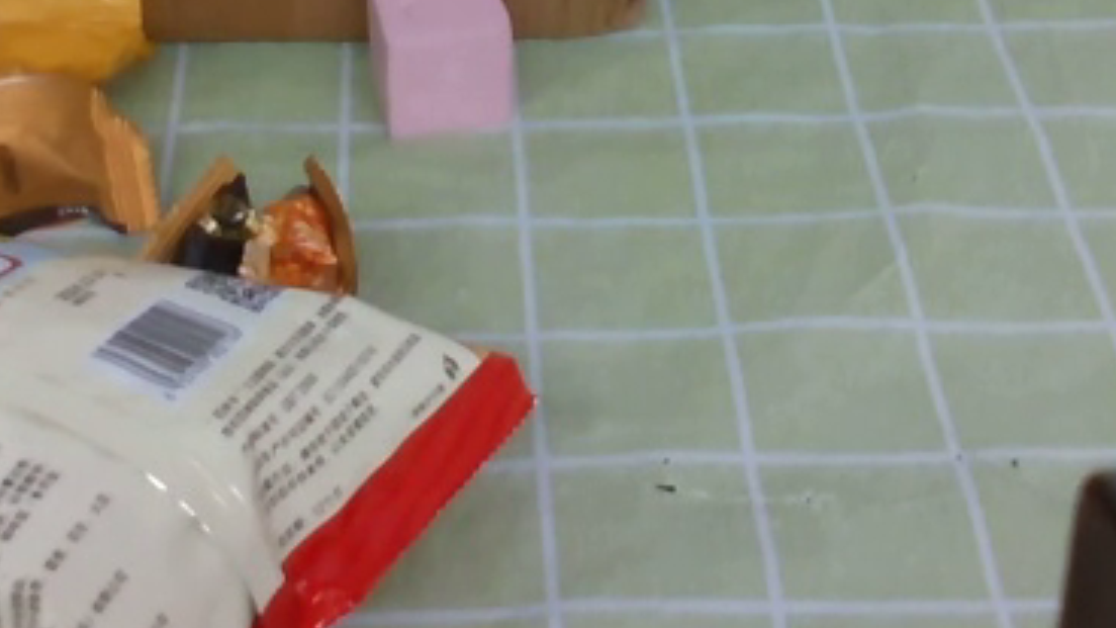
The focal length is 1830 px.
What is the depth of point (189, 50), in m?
0.55
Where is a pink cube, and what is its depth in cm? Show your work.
Position in the image: (438, 19)
Opposite edges: (375, 54), (510, 37)
Size in pixels = √((510 - 375)² + (54 - 37)²) = 136 px
Real size ≈ 3.8 cm
Depth = focal length · real size / size in pixels = 1830 · 3.8 / 136 = 51.1 cm
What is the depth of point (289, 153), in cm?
51.9
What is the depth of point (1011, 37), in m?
0.56
